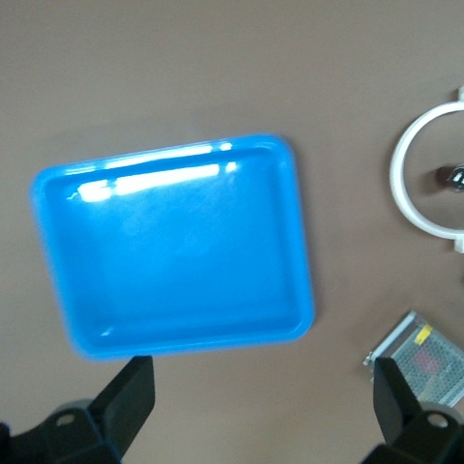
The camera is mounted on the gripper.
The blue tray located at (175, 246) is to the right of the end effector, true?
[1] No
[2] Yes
1
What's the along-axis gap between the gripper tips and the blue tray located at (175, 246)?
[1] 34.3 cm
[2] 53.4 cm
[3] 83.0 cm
1
